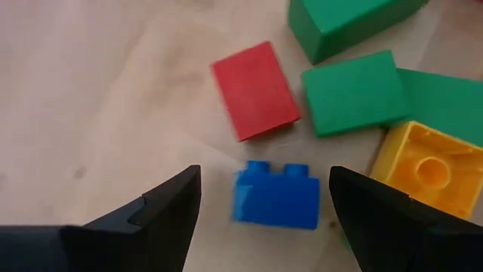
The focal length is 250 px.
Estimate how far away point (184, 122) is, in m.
0.13
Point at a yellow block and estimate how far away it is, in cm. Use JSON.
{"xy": [426, 170], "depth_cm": 9.6}
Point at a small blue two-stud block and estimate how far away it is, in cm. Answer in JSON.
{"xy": [275, 198], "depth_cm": 9.1}
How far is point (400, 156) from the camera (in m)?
0.10
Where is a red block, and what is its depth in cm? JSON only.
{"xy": [255, 89], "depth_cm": 10.8}
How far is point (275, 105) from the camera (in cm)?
10.6
